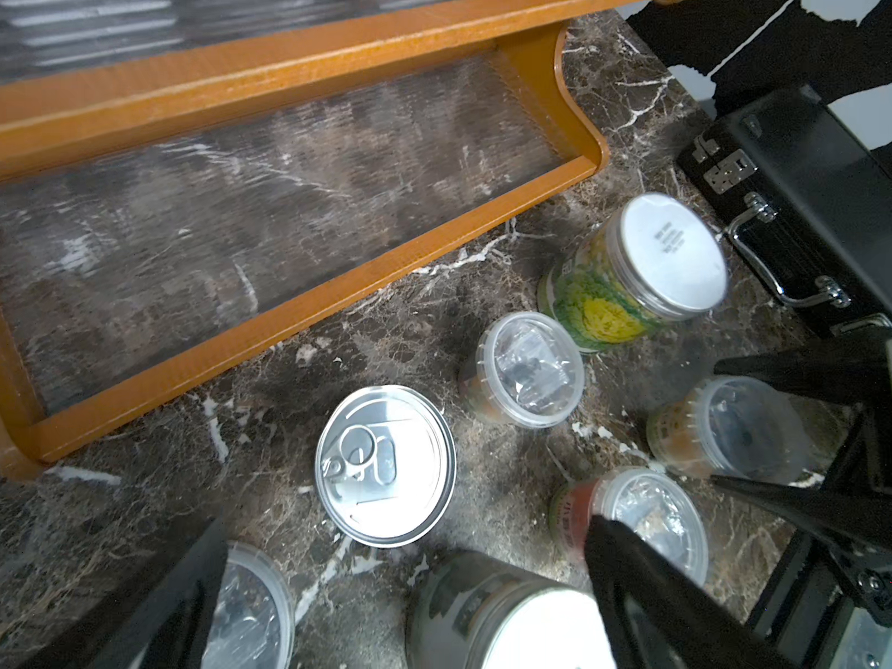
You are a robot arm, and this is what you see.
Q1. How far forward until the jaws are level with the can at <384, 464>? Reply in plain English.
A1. 0.083 metres ahead.

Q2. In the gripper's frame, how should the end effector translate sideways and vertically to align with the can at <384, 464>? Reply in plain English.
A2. You'd move 0.012 metres left and 0.062 metres down.

